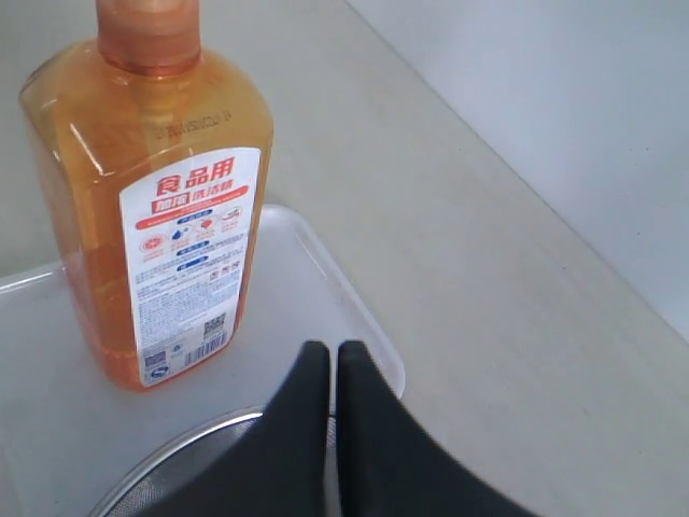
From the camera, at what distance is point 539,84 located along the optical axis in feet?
1.793

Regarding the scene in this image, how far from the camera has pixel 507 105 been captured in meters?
0.587

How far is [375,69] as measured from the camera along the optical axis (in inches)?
26.81

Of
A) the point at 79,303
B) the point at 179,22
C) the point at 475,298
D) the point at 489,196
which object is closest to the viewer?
the point at 179,22

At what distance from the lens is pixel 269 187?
0.494 m

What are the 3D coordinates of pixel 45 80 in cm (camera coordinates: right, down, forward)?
(-10.9, -5.7, 19.7)

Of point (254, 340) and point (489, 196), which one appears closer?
point (254, 340)

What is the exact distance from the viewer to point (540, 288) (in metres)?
0.504

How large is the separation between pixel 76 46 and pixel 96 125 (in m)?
0.039

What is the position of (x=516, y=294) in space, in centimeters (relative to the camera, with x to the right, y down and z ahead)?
(15.9, 5.4, 49.0)

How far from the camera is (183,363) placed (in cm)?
34.2

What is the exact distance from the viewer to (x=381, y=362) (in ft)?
1.315

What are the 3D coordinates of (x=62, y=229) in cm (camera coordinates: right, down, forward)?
(-12.8, -0.3, 24.5)

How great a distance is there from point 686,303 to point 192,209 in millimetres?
469

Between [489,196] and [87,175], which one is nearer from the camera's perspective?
[87,175]

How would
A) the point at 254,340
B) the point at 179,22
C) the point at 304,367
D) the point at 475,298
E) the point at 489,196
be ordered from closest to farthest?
the point at 304,367
the point at 179,22
the point at 254,340
the point at 475,298
the point at 489,196

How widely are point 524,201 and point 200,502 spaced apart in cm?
56.8

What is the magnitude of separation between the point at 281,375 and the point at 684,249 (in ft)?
1.228

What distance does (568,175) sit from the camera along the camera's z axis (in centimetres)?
55.2

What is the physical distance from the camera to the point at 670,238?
48.7 cm

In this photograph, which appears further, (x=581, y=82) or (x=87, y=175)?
(x=581, y=82)

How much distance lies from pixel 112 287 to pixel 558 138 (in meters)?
0.463

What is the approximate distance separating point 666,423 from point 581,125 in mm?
277
